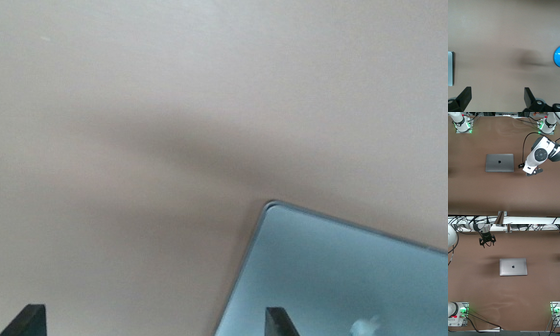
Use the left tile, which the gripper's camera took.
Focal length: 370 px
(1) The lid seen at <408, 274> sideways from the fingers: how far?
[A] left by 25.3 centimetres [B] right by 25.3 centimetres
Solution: [B] right by 25.3 centimetres
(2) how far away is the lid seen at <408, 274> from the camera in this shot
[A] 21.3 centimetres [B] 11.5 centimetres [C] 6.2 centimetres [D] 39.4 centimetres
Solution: [D] 39.4 centimetres
